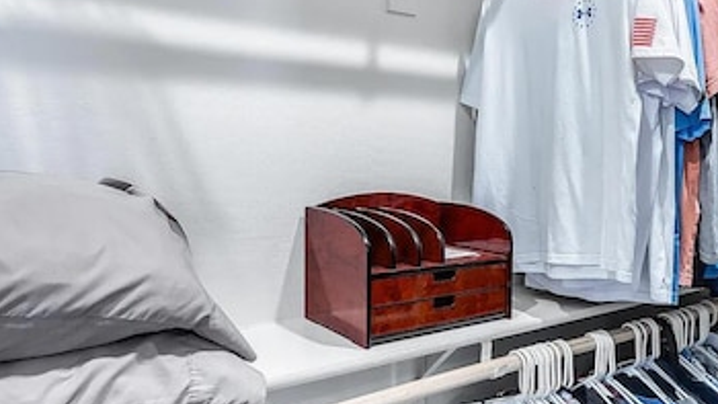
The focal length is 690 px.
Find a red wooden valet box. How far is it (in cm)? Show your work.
Location: (403, 265)
Edges: (306, 265), (509, 267)
Span in the image = √((509 - 306)² + (267 - 265)²) = 203 px
Real span ≈ 35.4 cm
Depth = focal length × real span / span in the image = 690 × 35.4 / 203 = 120.3 cm
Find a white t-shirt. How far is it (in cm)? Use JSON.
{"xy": [653, 140], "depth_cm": 132.9}
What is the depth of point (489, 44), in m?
1.525
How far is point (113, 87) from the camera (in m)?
1.170
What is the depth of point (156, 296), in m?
0.866
